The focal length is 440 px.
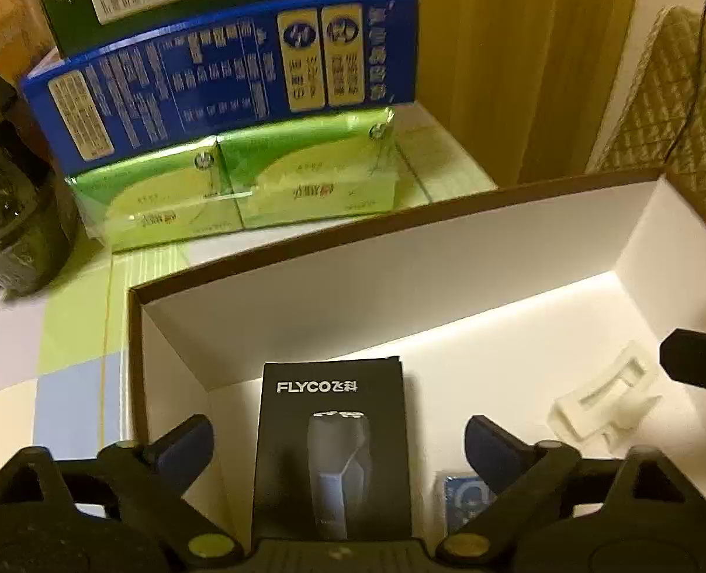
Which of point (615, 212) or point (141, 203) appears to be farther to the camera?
point (141, 203)

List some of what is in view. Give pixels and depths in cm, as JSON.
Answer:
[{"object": "black FLYCO razor box", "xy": [331, 445], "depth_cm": 21.0}, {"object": "small blue packet", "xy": [462, 498], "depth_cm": 20.4}, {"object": "blue carton", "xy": [225, 89], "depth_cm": 27.0}, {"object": "cream hair clip", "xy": [605, 405], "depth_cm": 23.4}]

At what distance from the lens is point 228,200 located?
1.097ft

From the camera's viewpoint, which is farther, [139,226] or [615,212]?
[139,226]

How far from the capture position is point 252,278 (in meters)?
0.207

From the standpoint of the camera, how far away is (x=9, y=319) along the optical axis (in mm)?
322

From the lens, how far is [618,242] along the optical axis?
0.965 feet

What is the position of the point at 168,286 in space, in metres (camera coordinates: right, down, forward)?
(-0.087, -0.001, 0.193)

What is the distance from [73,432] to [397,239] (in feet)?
0.866

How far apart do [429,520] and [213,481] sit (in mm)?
126

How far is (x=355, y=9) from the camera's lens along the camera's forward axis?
244mm

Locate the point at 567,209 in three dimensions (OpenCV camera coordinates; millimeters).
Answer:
(131, -49, 242)

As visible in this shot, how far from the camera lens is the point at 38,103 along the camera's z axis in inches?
9.05

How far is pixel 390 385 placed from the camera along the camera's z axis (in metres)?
0.231

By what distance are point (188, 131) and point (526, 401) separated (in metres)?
0.302

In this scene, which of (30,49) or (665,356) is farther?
(30,49)

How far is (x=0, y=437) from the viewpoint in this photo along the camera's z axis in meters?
0.251

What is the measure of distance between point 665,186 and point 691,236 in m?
0.040
